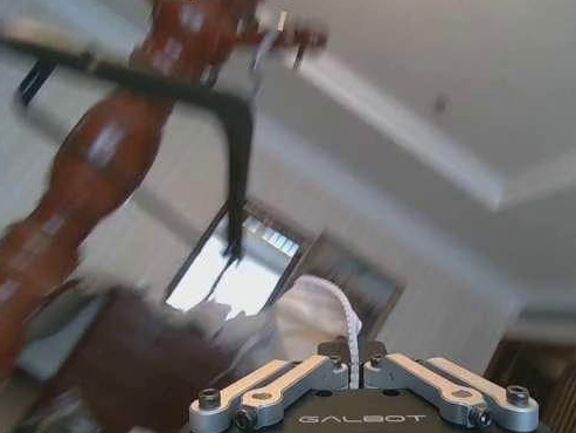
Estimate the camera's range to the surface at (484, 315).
12.3 ft
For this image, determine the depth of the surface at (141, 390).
9.1 ft
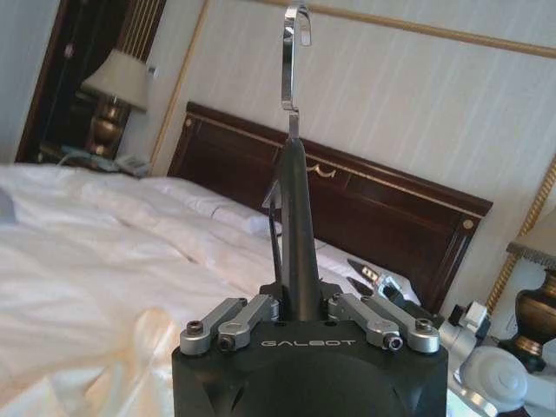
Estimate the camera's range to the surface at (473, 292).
5.7 ft
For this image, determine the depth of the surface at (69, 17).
9.8 ft
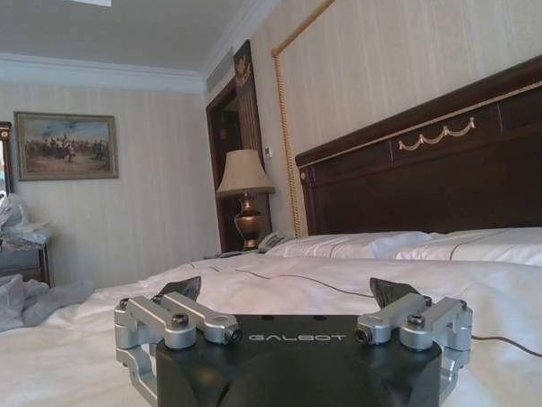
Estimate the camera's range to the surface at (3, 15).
8.3 ft
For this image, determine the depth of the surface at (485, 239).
3.0 ft
